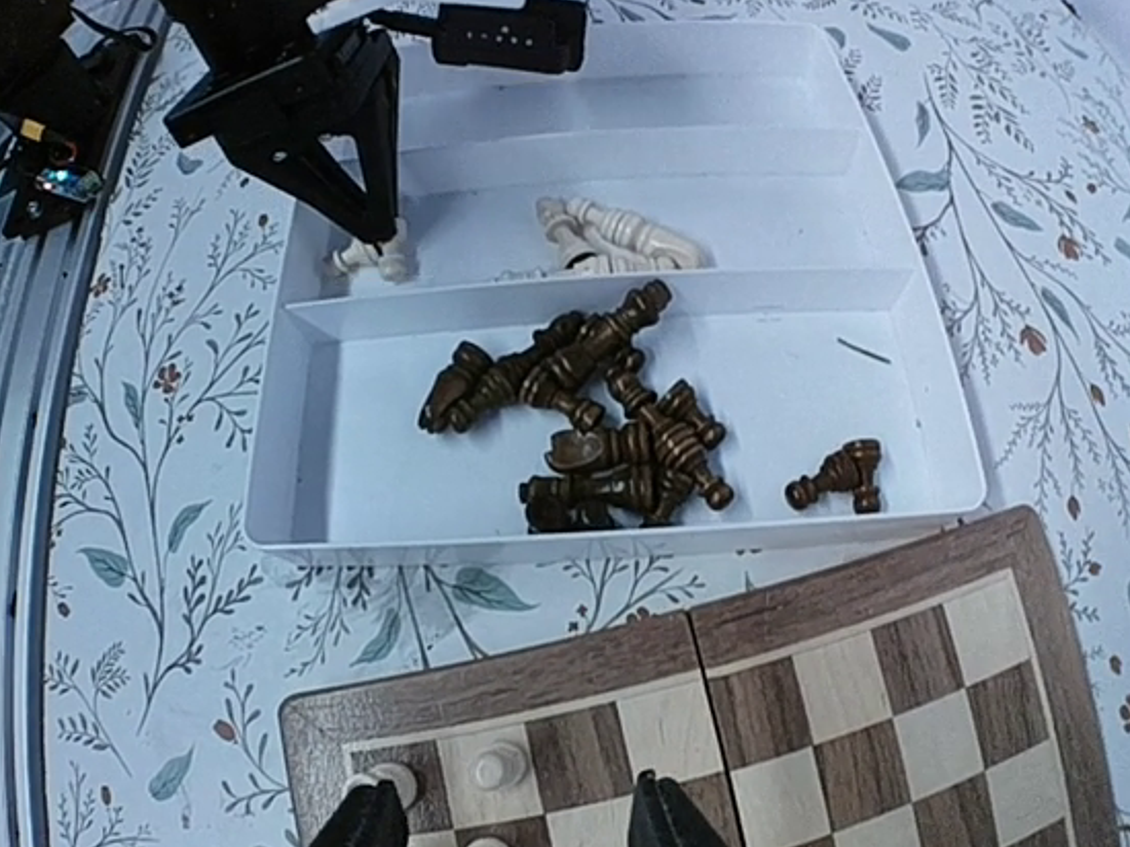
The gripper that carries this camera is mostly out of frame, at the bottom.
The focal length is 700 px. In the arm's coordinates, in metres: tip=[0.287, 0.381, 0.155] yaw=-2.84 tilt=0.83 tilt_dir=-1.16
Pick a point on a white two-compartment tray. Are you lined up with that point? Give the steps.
White two-compartment tray: pixel (726, 130)
Spot straight below the gripper: (559, 764)
Error right in the image ≈ 0.091 m
Error up in the image ≈ 0.251 m
Image right, in the arm's axes = (cos(yaw), sin(yaw)) = (cos(-2.84), sin(-2.84)) = (-0.955, -0.297)
Image up, in the arm's axes = (-sin(yaw), cos(yaw)) = (0.297, -0.955)
Move = error right × image right + error up × image up = 0.091 × (-0.955, -0.297) + 0.251 × (0.297, -0.955) = (-0.012, -0.267) m
New position = tip + move = (0.287, 0.381) + (-0.012, -0.267) = (0.275, 0.114) m
Distance to move = √((-0.012)² + (-0.267)²) = 0.267 m
Lined up (within 0.02 m)? 0.267 ≥ 0.02, so no
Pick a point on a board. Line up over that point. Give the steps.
Board: pixel (876, 724)
Spot straight below the gripper: (559, 764)
Error right in the image ≈ 0.105 m
Error up in the image ≈ 0.003 m
Image right, in the arm's axes = (cos(yaw), sin(yaw)) = (cos(-2.84), sin(-2.84)) = (-0.955, -0.297)
Image up, in the arm's axes = (-sin(yaw), cos(yaw)) = (0.297, -0.955)
Move = error right × image right + error up × image up = 0.105 × (-0.955, -0.297) + 0.003 × (0.297, -0.955) = (-0.099, -0.034) m
New position = tip + move = (0.287, 0.381) + (-0.099, -0.034) = (0.188, 0.347) m
Distance to move = √((-0.099)² + (-0.034)²) = 0.105 m
Lined up already (within 0.02 m)? 0.105 ≥ 0.02, so no
